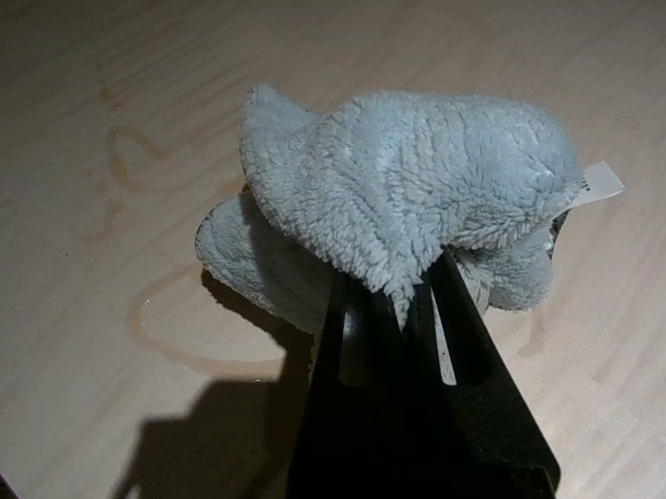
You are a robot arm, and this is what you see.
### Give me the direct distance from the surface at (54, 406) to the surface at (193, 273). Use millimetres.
80 millimetres.

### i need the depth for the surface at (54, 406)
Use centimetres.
21.1 centimetres.

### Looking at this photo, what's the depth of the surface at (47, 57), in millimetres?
283 millimetres.

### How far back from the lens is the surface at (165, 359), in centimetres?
21.9 centimetres.

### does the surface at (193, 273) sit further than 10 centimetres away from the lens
Yes.

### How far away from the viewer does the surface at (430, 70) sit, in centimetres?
28.4 centimetres.

